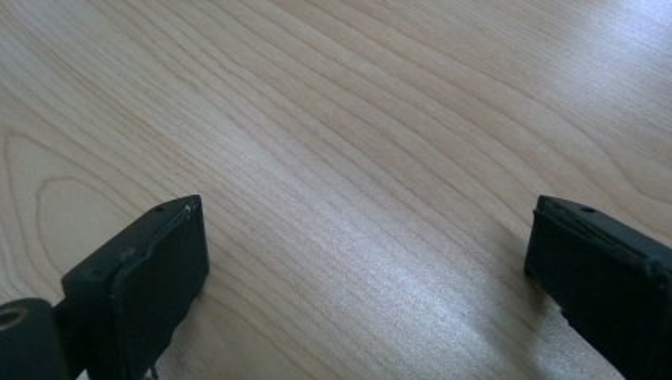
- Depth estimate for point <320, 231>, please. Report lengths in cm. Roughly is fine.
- Maybe 10 cm.
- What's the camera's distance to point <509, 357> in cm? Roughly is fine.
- The camera is 9 cm from point <509, 357>.
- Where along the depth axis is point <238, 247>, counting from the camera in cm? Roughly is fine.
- 10 cm, roughly.
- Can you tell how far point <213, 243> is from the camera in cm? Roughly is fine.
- Close to 10 cm.
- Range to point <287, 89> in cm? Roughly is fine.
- 13 cm or so.
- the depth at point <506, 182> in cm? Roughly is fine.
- 11 cm from the camera.
